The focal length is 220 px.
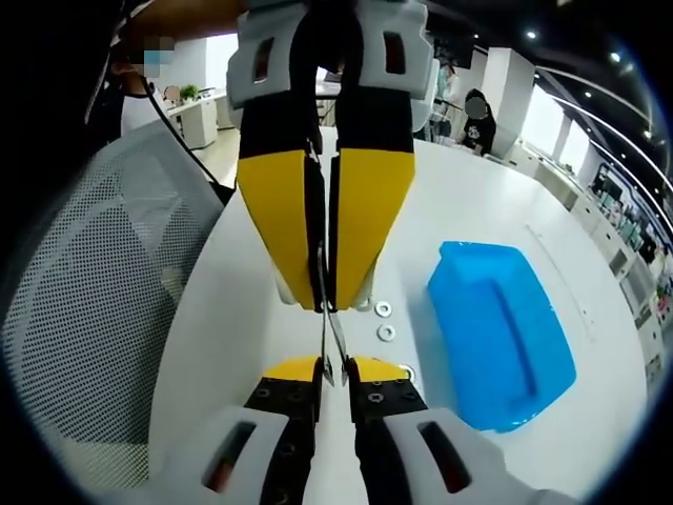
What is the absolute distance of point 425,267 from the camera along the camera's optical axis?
23.4 centimetres

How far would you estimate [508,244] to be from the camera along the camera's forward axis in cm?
29.0

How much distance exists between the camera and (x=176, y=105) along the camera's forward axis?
2.12 meters

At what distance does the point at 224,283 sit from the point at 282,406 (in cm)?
16.2

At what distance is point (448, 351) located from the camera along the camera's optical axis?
0.16 metres

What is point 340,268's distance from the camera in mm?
62

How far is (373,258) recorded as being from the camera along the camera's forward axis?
0.06 m

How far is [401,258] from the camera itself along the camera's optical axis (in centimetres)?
24.1

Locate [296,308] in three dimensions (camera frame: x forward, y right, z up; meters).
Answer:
(0.185, -0.036, -0.044)

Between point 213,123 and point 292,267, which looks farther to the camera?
point 213,123

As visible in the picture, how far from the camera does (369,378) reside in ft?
0.27

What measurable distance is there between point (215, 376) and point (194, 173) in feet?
0.77

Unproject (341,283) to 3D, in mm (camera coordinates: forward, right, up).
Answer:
(63, 1, -7)

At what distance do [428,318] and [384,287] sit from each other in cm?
5.2

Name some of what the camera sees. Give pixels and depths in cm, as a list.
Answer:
- container (504,336): 17.3 cm

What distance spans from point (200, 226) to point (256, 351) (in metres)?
0.19

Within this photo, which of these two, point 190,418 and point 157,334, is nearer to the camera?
point 190,418
